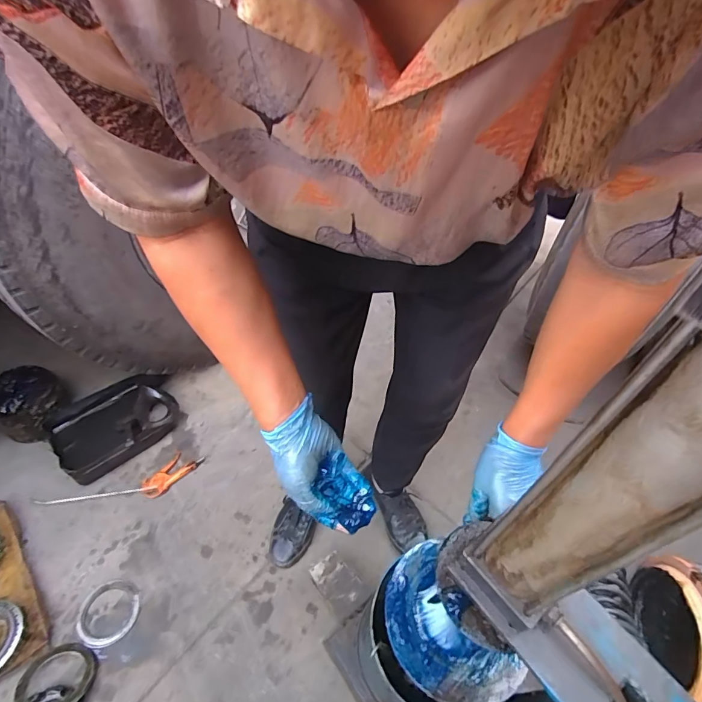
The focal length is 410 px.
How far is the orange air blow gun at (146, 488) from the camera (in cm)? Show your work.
Edge pixels: (60, 504), (204, 458)
Real size ≈ 38.5 cm
Size in pixels = √((204 - 60)² + (504 - 458)²) = 151 px
Distance from the camera = focal length · real size / size in pixels = 410 · 38.5 / 151 = 104.5 cm
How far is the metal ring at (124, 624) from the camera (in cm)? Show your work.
Edge pixels: (108, 582), (108, 646)
Real size ≈ 13.7 cm
Size in pixels = 646 - 582 = 64 px
Distance from the camera = focal length · real size / size in pixels = 410 · 13.7 / 64 = 87.8 cm
